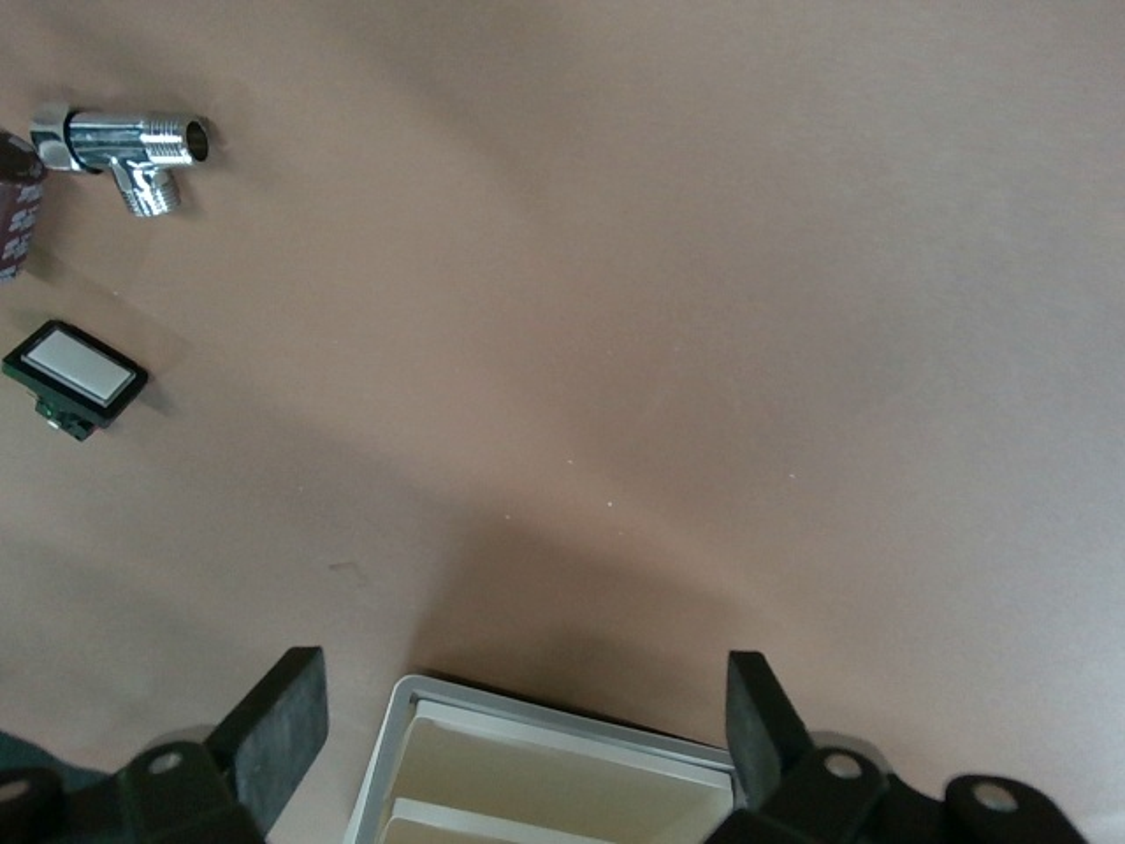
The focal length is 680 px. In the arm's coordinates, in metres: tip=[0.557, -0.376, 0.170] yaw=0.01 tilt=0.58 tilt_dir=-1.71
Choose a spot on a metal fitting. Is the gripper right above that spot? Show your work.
Metal fitting: at (137, 148)
Spot straight below the gripper: (581, 326)
Offset right in the image: about -0.164 m
Offset up in the image: about 0.081 m
Image right, in the arm's axes = (cos(yaw), sin(yaw)) = (cos(0.01), sin(0.01)) = (1.000, 0.010)
Image up, in the arm's axes = (-sin(yaw), cos(yaw)) = (-0.010, 1.000)
Move = offset right * image right + offset up * image up = -0.164 * (1.000, 0.010) + 0.081 * (-0.010, 1.000) = (-0.165, 0.079) m
Target = tip + move = (0.557, -0.376) + (-0.165, 0.079) = (0.392, -0.297) m
Distance to move = sqrt((-0.165)^2 + 0.079^2) = 0.183 m
Lined up (within 0.02 m)? 0.183 >= 0.02, so no
